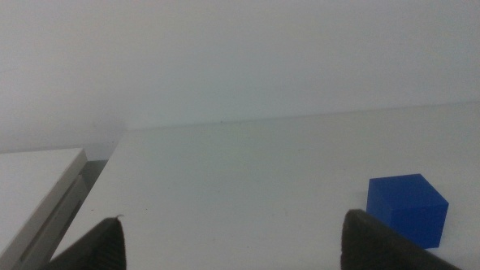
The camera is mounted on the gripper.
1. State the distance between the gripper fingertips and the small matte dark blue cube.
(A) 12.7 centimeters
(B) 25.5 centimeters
B
